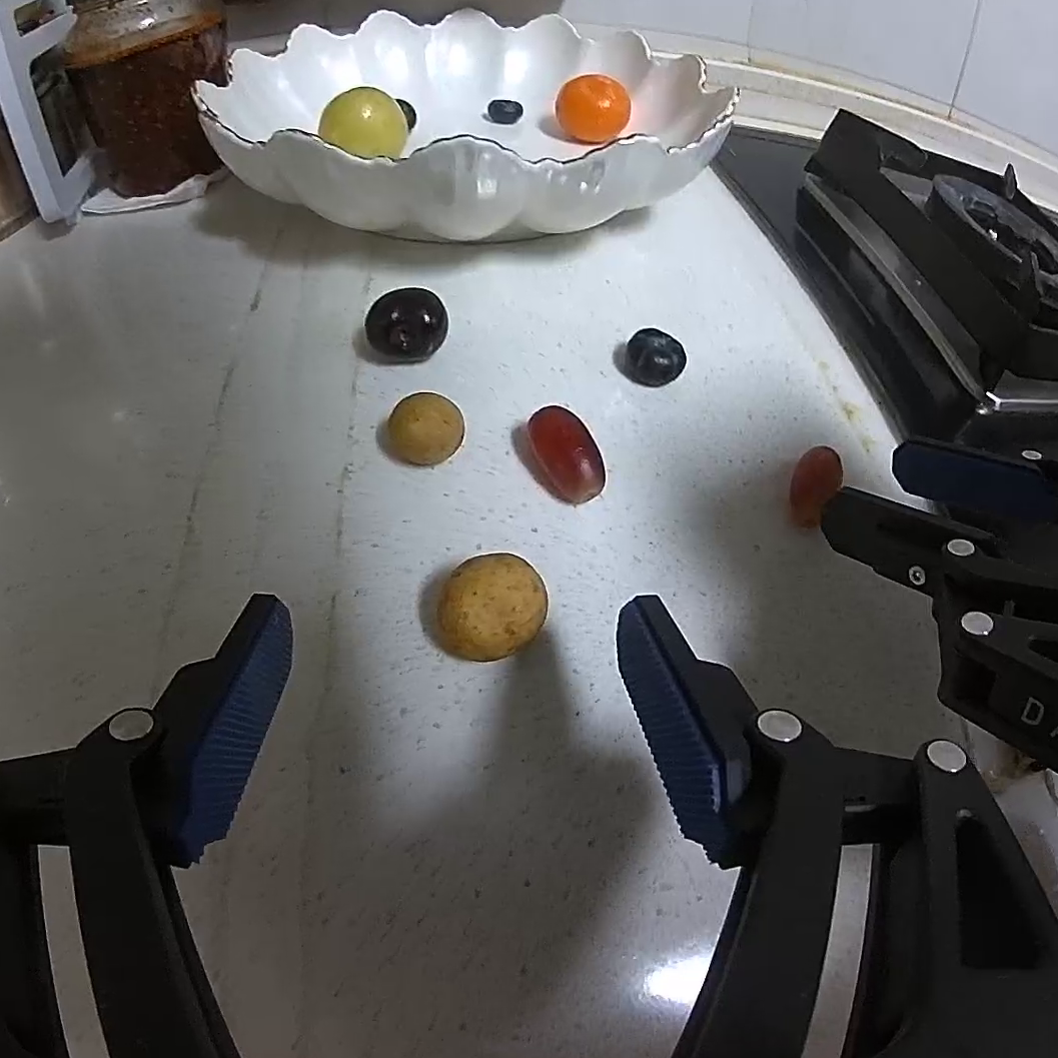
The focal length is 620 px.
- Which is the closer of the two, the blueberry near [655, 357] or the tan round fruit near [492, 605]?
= tan round fruit
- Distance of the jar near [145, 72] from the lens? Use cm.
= 25.7
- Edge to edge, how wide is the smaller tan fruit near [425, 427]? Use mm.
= 23
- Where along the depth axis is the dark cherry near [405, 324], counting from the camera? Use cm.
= 20.6
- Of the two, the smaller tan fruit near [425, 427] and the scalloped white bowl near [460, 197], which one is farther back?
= scalloped white bowl
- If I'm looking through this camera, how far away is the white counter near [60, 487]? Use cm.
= 18.6
